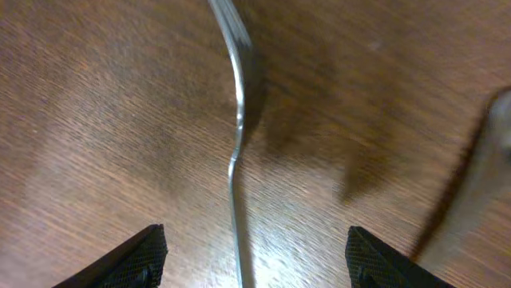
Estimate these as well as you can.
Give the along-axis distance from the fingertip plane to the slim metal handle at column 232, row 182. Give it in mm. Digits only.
22
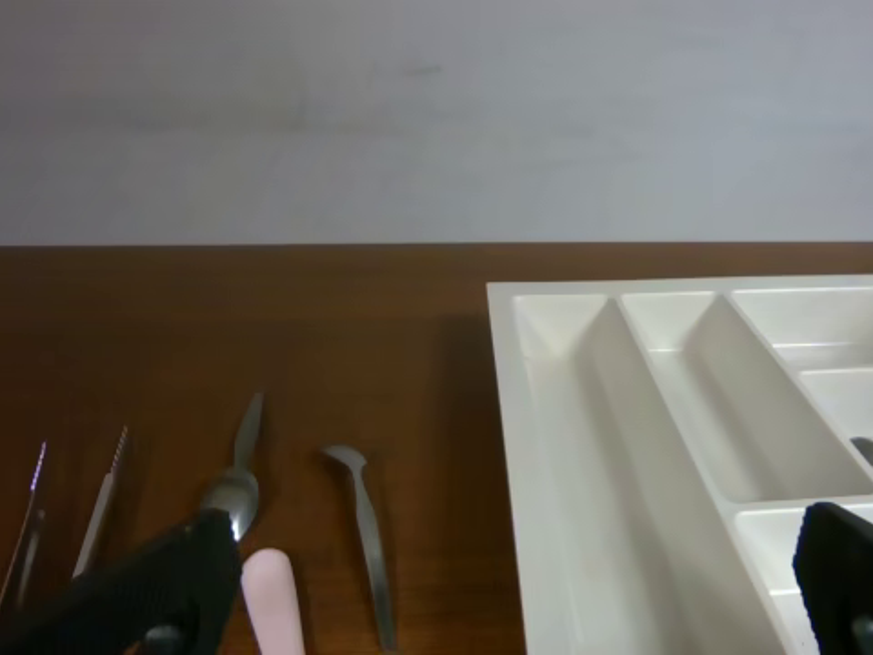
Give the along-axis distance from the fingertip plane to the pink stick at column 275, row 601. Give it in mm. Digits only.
113
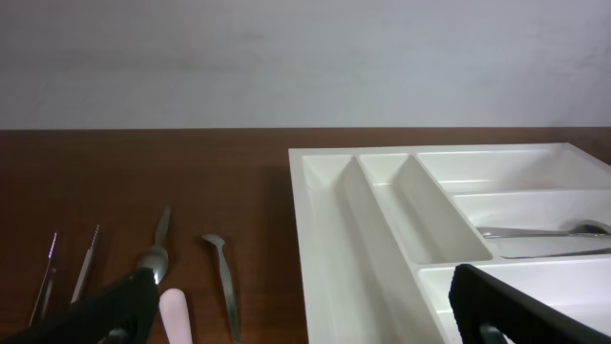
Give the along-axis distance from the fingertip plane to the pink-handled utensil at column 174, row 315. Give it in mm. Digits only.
113
